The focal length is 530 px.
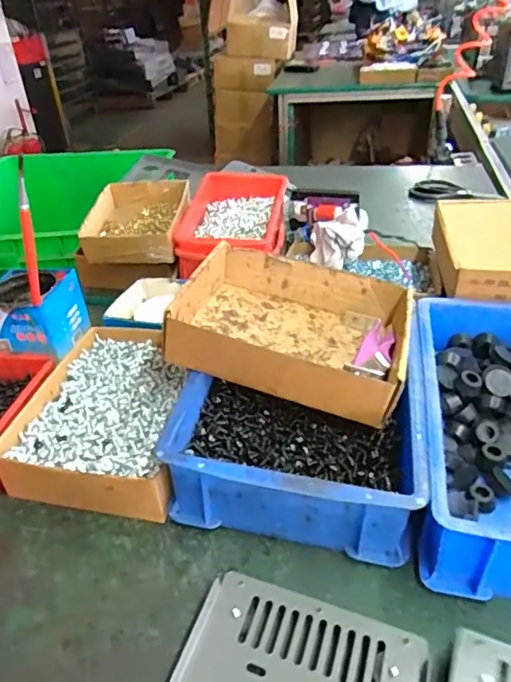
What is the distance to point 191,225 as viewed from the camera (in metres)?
0.76

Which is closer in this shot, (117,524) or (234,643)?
(234,643)

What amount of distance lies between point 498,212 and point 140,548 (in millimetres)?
649

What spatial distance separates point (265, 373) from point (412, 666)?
236 mm

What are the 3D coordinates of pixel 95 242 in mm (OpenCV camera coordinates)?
(-221, -136, 720)

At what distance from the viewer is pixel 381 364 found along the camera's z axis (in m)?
0.50

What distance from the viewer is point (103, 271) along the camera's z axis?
0.82 metres

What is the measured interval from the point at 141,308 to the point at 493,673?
21.61 inches

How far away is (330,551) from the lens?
0.43m

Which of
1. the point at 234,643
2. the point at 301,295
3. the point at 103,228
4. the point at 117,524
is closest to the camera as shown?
the point at 234,643

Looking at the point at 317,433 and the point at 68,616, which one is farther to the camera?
the point at 317,433

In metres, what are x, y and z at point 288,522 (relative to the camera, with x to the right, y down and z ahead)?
(0.026, 0.146, 0.433)

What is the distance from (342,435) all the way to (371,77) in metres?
2.19

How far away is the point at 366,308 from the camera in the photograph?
23.89 inches

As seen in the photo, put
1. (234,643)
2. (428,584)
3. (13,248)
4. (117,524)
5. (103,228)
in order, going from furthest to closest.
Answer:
(13,248), (103,228), (117,524), (428,584), (234,643)

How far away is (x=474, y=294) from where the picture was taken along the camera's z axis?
1.979 ft

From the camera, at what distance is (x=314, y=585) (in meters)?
0.41

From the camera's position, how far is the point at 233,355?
1.542 feet

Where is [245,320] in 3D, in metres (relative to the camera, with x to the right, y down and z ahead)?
(-0.011, -0.023, 0.577)

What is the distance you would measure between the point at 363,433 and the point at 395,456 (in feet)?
0.12

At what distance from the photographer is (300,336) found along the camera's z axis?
0.57 m

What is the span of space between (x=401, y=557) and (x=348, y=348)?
0.689 ft
